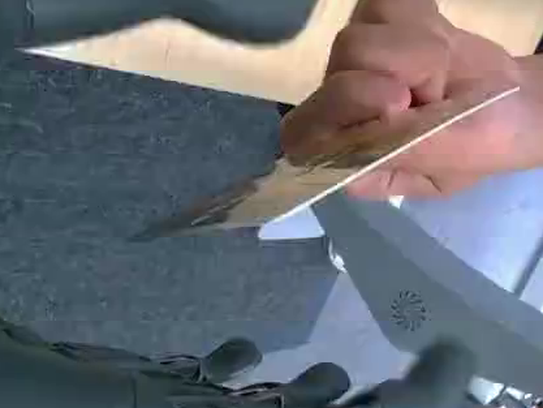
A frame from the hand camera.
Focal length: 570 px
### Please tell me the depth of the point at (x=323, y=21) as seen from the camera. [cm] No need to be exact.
Roughly 37 cm

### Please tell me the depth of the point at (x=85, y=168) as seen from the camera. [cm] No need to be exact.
Roughly 123 cm

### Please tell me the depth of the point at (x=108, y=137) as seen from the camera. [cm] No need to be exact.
Roughly 122 cm

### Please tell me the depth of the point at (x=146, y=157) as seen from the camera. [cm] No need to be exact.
Roughly 130 cm

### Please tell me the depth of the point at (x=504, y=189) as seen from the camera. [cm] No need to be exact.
Roughly 258 cm

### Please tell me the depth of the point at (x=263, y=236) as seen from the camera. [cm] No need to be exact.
Roughly 167 cm

